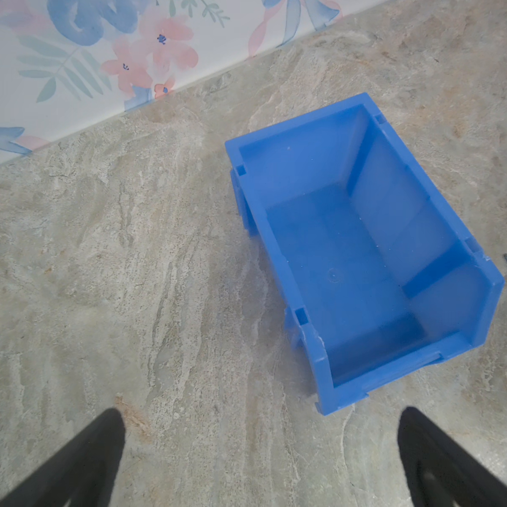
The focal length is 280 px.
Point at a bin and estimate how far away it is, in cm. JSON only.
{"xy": [401, 205], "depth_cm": 27.5}
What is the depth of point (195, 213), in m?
0.37
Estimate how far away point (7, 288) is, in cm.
34.5
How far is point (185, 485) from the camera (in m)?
0.26
